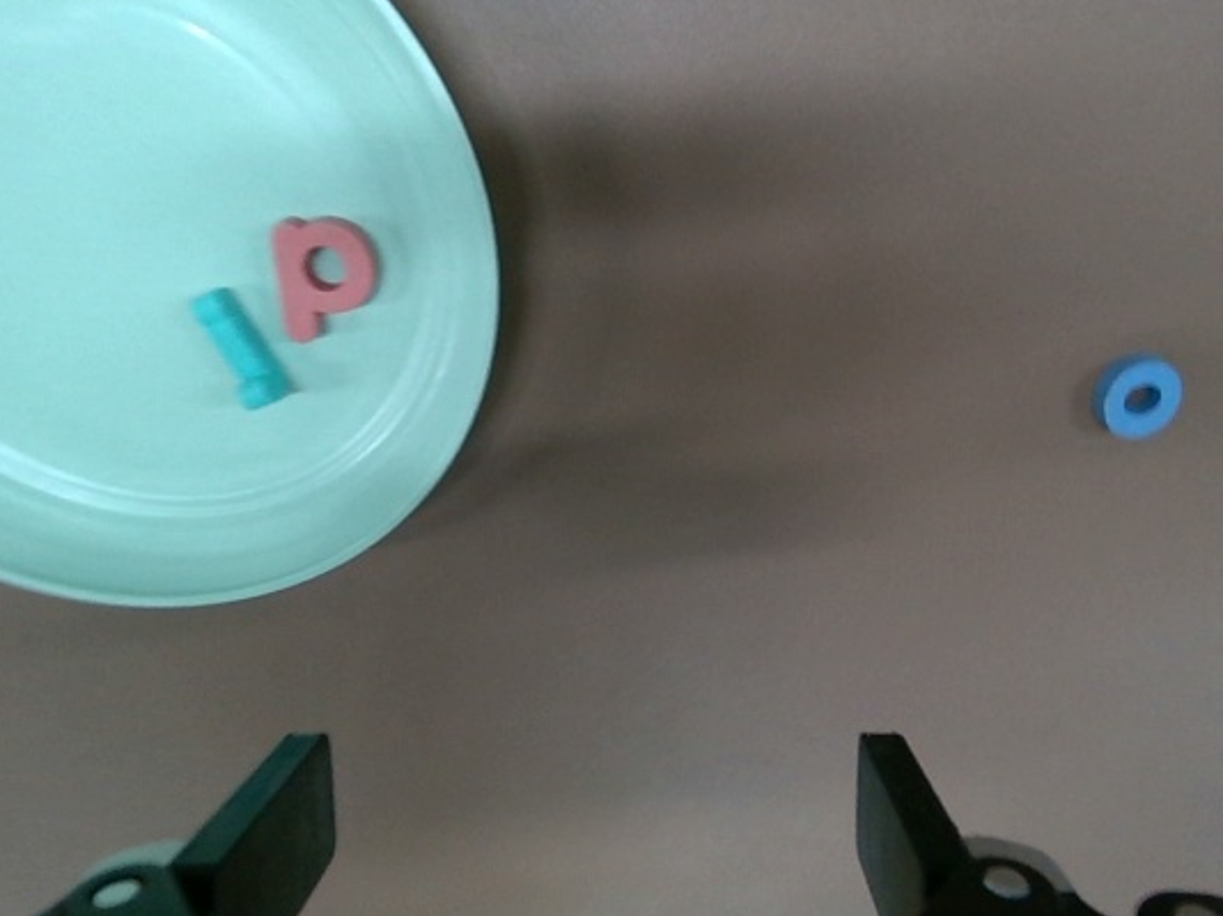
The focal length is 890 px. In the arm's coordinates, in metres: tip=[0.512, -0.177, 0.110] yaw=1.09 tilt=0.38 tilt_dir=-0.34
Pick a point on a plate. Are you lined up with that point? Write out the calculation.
Plate: pixel (51, 522)
Spot straight below the gripper: (596, 452)
Gap right in the picture ~ -0.155 m
Gap up in the picture ~ -0.006 m
Picture right, in the arm's axes = (cos(yaw), sin(yaw)) = (cos(1.09), sin(1.09)) = (0.462, 0.887)
Picture up, in the arm's axes = (-sin(yaw), cos(yaw)) = (-0.887, 0.462)
Move = gap right * picture right + gap up * picture up = -0.155 * (0.462, 0.887) + (-0.006) * (-0.887, 0.462) = (-0.066, -0.140) m
Goal = tip + move = (0.512, -0.177) + (-0.066, -0.140) = (0.446, -0.317) m
Distance to move = sqrt((-0.066)**2 + (-0.140)**2) = 0.155 m
Lined up (within 0.02 m)? 0.155 >= 0.02, so no
